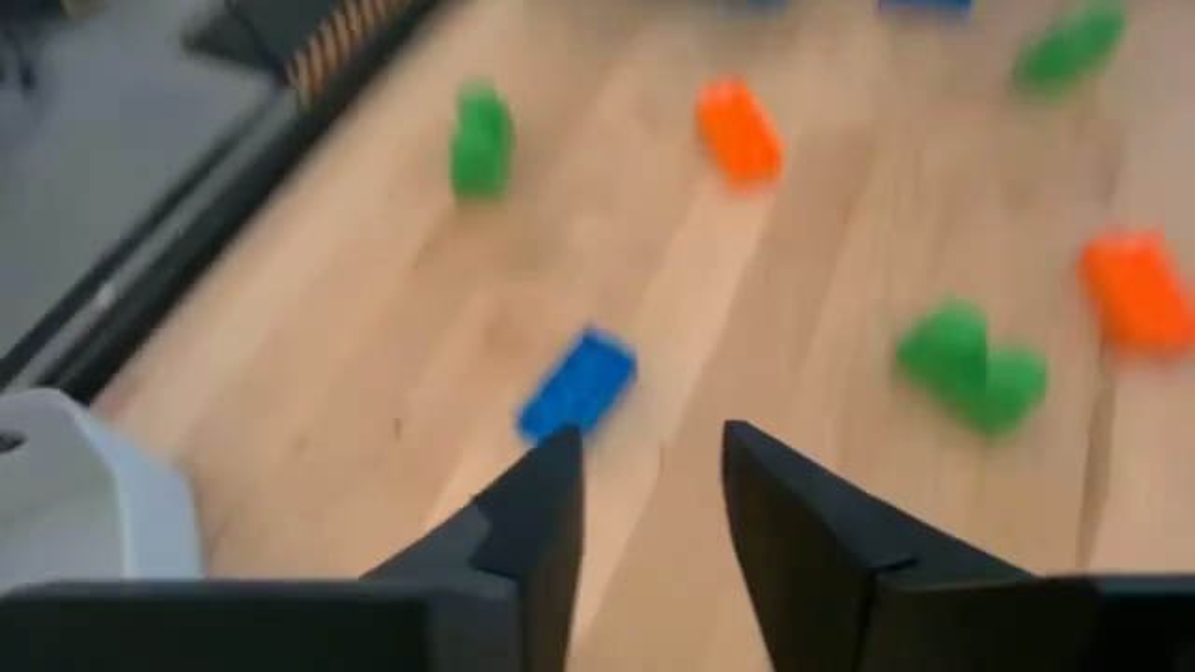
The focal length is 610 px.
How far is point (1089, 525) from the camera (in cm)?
27.4
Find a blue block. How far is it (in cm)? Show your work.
Pixel: (576, 381)
Opposite edges: (549, 372), (605, 417)
Size in pixels = √((605 − 549)² + (417 − 372)²) = 72 px
Actual size ≈ 3.5 cm
Distance from the camera = focal length × actual size ÷ size in pixels = 610 × 3.5 ÷ 72 = 29.7 cm
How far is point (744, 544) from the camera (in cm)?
9.5
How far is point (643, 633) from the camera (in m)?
0.264
